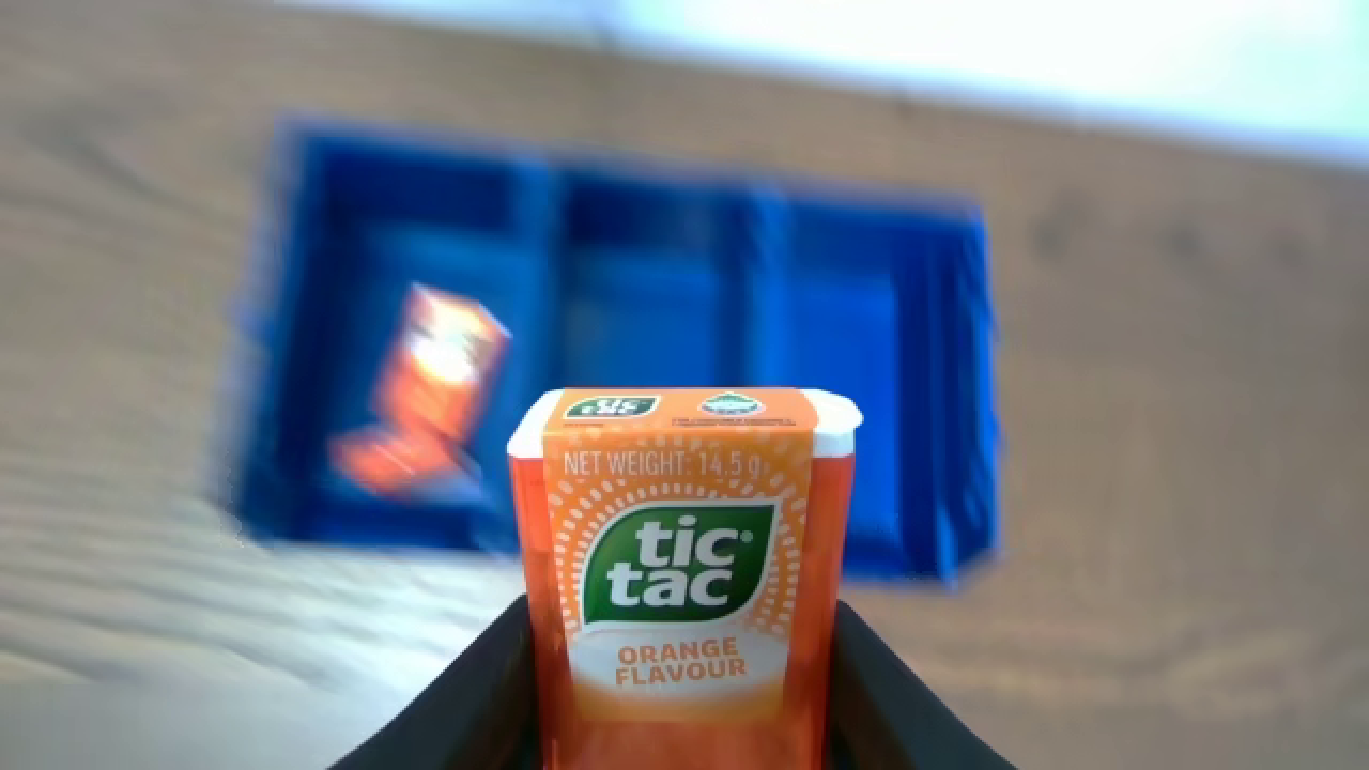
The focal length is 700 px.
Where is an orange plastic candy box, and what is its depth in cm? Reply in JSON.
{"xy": [681, 484], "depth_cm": 6.8}
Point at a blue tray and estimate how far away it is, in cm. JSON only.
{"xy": [664, 276], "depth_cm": 36.9}
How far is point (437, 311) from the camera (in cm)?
32.8
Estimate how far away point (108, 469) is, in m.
0.309
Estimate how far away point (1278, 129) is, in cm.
43.8
